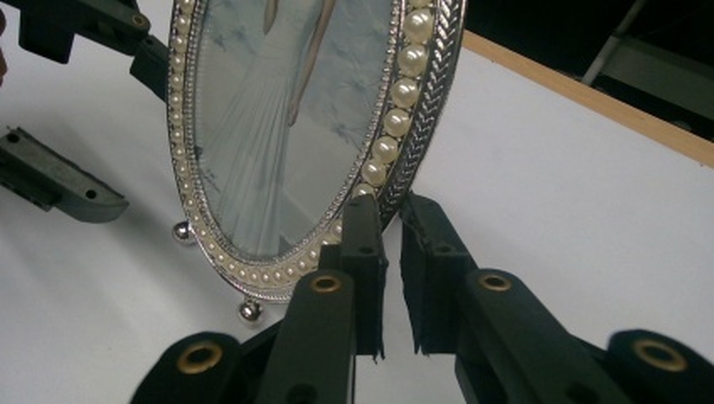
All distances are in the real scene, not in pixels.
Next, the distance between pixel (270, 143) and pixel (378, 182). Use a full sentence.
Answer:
As the crow flies, pixel (270, 143) to pixel (378, 182) is 2.2in.
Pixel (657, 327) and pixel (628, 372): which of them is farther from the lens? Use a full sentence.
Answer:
Comparing how far pixel (657, 327) and pixel (628, 372) are from the camera, the farther is pixel (657, 327).
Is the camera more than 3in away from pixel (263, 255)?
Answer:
Yes
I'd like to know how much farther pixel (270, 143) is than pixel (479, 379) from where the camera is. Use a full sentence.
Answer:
Depth-wise, pixel (270, 143) exceeds pixel (479, 379) by 2.5in.
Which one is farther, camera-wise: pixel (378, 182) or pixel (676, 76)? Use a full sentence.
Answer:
Between pixel (378, 182) and pixel (676, 76), the greater distance from the camera belongs to pixel (676, 76).
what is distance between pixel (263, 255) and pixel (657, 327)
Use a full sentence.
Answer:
distance from pixel (263, 255) to pixel (657, 327) is roughly 8.3in
